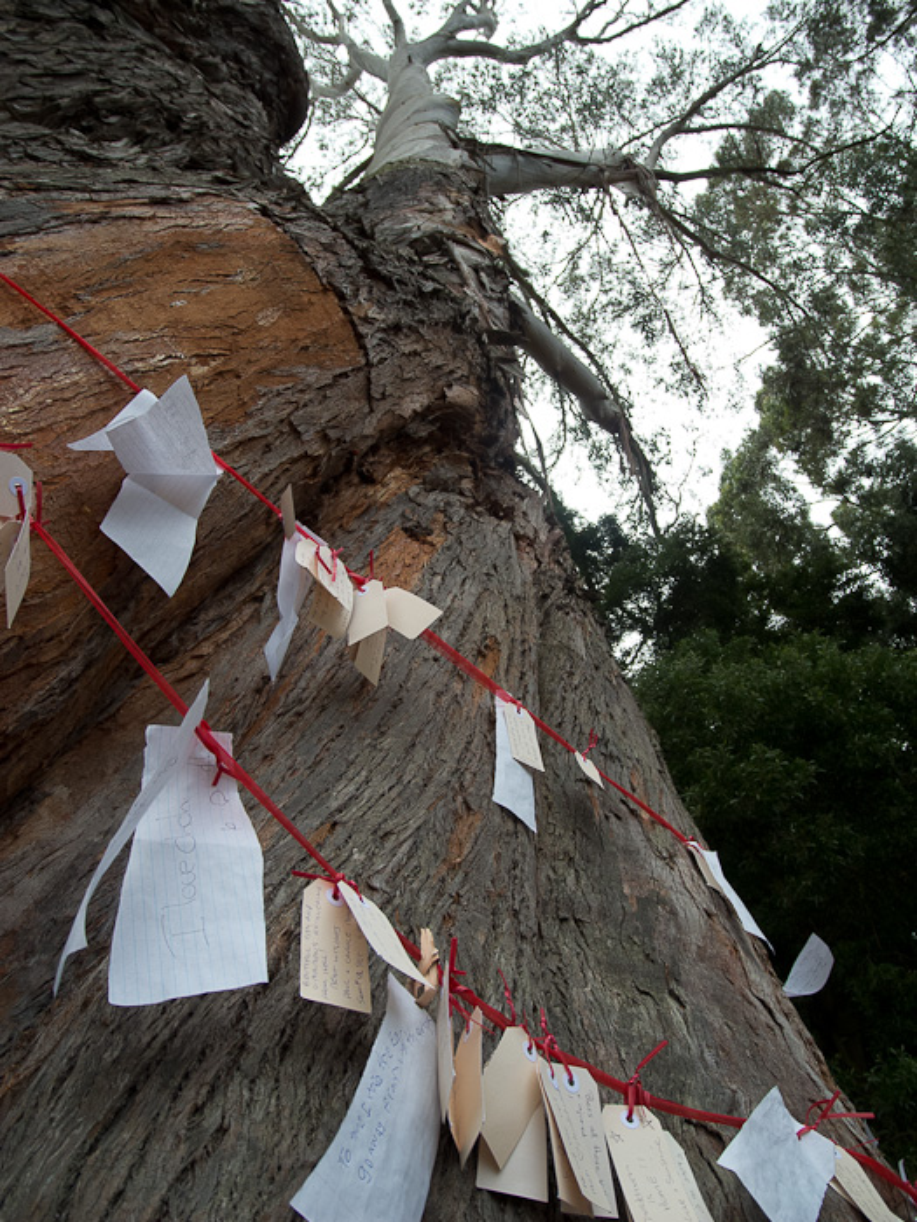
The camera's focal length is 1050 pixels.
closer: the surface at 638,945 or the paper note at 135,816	the paper note at 135,816
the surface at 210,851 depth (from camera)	60.8 centimeters
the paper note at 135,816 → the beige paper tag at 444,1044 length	23.0 centimeters
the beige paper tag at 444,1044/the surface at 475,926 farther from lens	the surface at 475,926
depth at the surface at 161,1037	61.7 centimeters
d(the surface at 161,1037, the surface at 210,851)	11.7 centimeters
